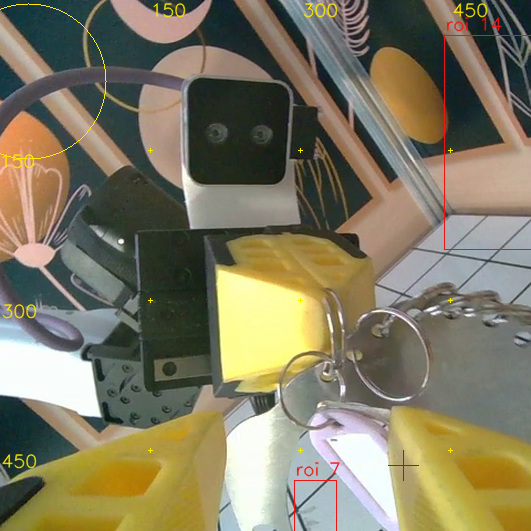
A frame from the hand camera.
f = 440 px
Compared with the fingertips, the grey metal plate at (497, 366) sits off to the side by five centimetres right.
